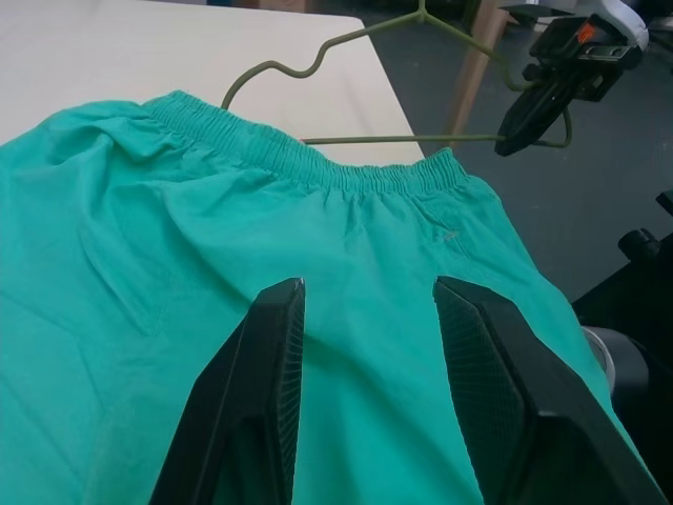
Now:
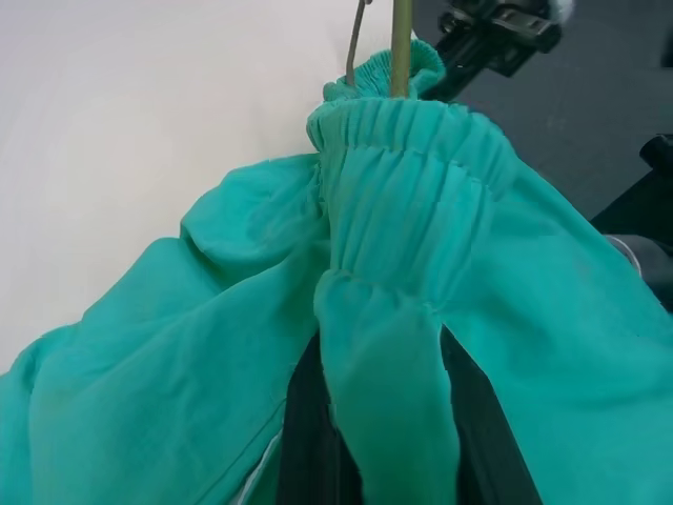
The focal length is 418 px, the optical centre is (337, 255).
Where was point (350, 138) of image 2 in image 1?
moved
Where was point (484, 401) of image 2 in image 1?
on the gripper
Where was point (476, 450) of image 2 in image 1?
on the gripper
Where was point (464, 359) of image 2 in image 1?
on the gripper
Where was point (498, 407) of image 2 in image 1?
on the gripper
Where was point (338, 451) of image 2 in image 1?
on the gripper
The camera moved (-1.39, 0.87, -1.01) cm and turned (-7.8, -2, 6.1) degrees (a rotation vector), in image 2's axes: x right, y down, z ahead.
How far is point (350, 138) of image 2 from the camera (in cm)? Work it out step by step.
In image 1: it moved, so can't triangulate
Depth ≈ 7.3 cm
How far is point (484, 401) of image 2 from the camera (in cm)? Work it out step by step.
In image 1: it moves with the camera, so can't triangulate
Depth ≈ 6.7 cm
